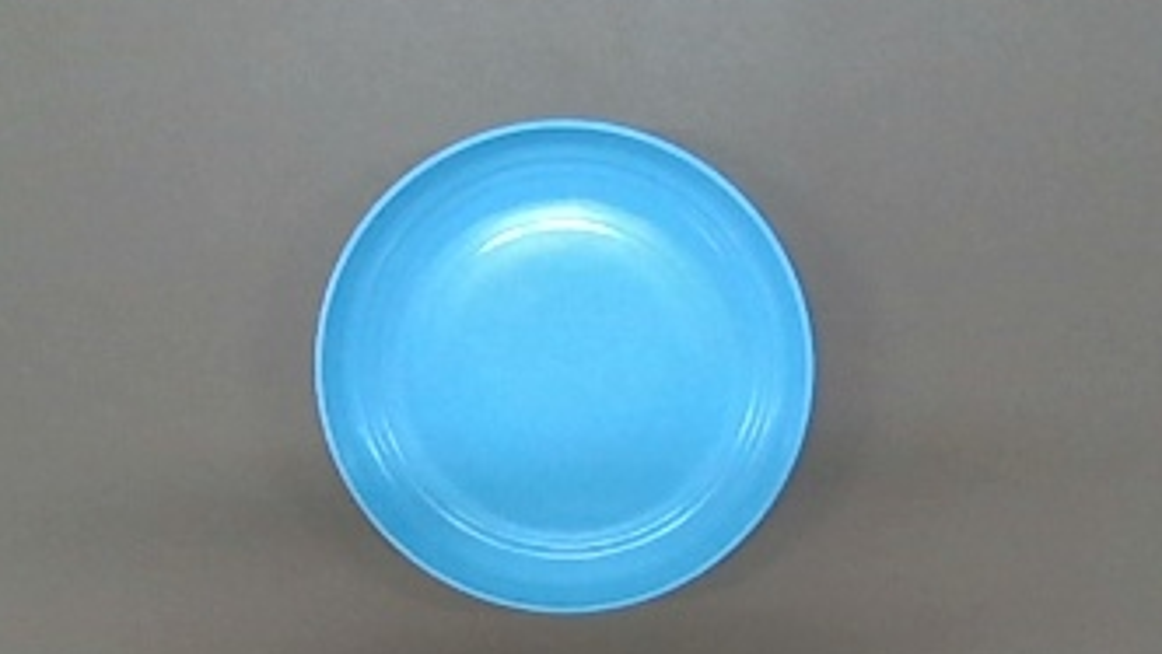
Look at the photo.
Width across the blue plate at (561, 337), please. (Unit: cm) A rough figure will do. 20 cm
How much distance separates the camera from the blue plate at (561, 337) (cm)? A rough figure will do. 55 cm
